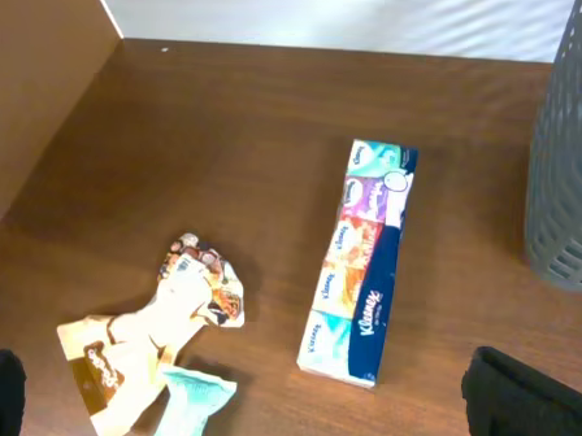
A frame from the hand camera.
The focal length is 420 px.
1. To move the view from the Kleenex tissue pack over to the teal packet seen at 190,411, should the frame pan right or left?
left
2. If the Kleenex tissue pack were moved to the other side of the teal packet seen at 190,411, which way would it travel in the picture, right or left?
left
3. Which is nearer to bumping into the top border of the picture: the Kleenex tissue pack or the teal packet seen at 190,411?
the Kleenex tissue pack
